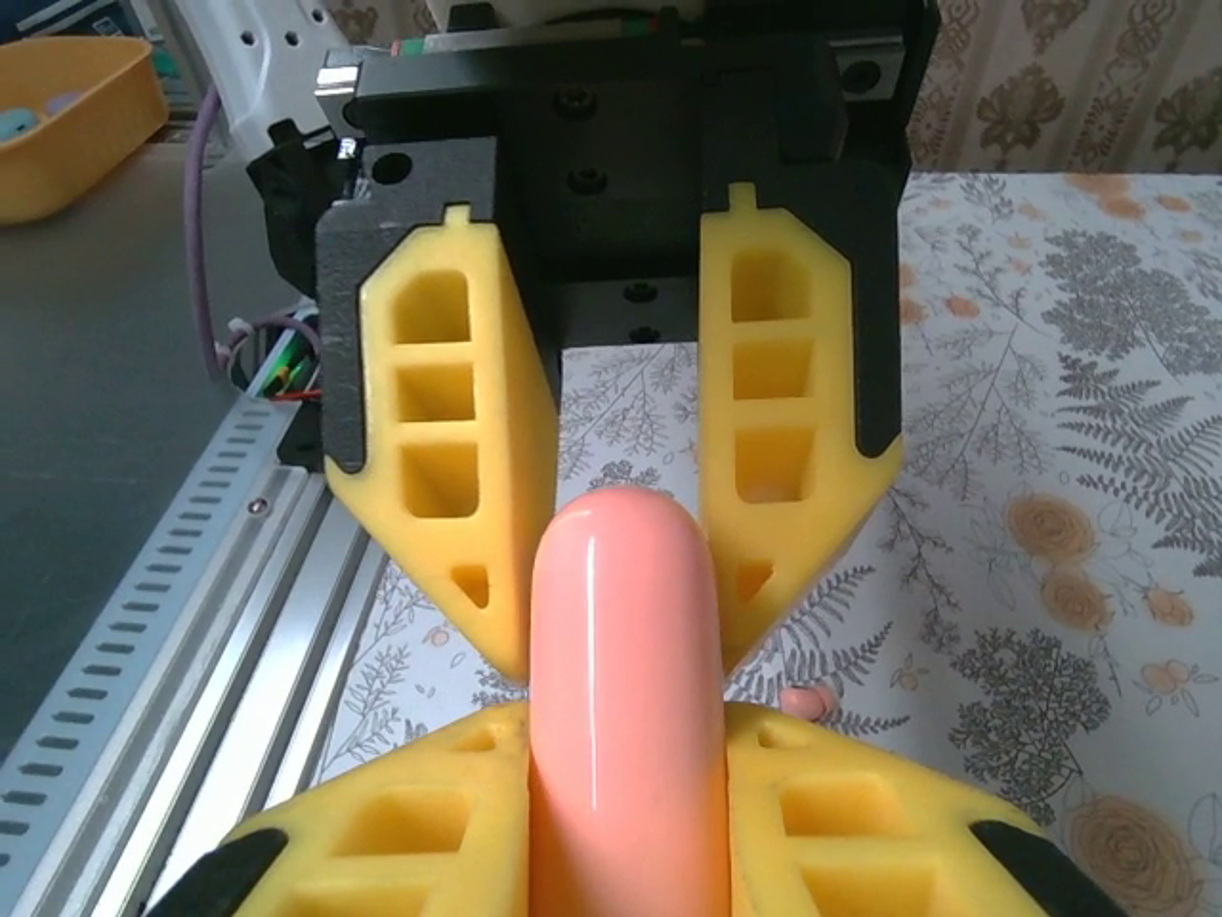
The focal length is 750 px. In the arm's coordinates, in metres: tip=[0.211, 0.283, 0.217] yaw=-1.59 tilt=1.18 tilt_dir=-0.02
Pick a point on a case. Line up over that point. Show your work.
Case: pixel (627, 669)
Going straight down, the gripper lands at: (626, 742)
Gap right in the image ~ 0.000 m
Gap up in the image ~ -0.002 m
Image right, in the arm's axes = (cos(yaw), sin(yaw)) = (cos(-1.59), sin(-1.59)) = (-0.019, -1.000)
Image up, in the arm's axes = (-sin(yaw), cos(yaw)) = (1.000, -0.019)
Move = gap right * image right + gap up * image up = 0.000 * (-0.019, -1.000) + (-0.002) * (1.000, -0.019) = (-0.002, 0.000) m
Goal = tip + move = (0.211, 0.283) + (-0.002, 0.000) = (0.209, 0.283) m
Length of the move = sqrt((-0.002)**2 + 0.000**2) = 0.002 m
Lined up before moving (within 0.02 m)? 0.002 < 0.02, so yes
